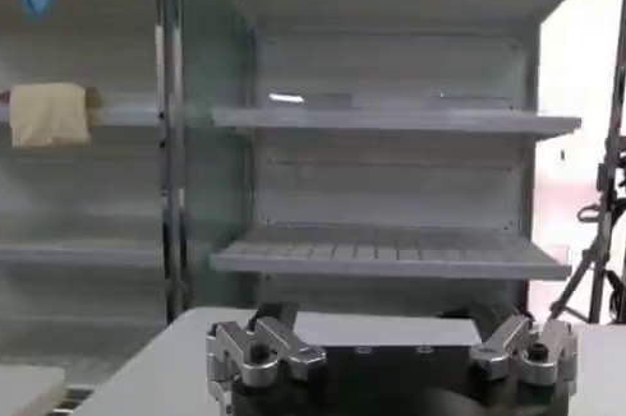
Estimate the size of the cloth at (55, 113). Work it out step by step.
True span ≈ 18.4 cm
Endpoints: (10, 117), (85, 112)
Apparent span = sqrt((85 - 10)^2 + (117 - 112)^2) = 75 px
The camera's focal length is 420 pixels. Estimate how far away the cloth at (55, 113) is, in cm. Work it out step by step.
Distance from the camera = focal length * true span / apparent span = 420 * 18.4 / 75 = 103.0 cm
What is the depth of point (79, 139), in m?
1.027
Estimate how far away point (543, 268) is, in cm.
103.1
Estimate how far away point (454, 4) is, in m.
1.170
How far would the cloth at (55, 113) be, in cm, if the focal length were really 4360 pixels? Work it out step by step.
Distance from the camera = focal length * true span / apparent span = 4360 * 18.4 / 75 = 1069.7 cm
